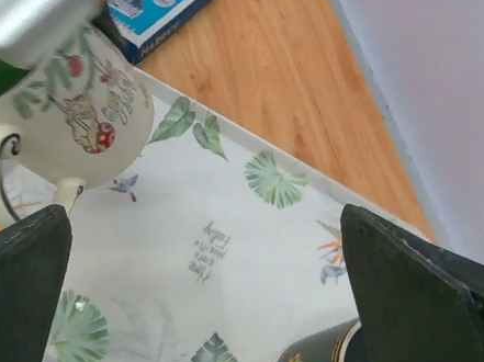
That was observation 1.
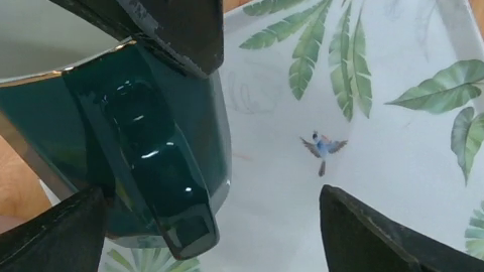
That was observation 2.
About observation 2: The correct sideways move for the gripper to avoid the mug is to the right.
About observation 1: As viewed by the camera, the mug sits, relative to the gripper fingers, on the left.
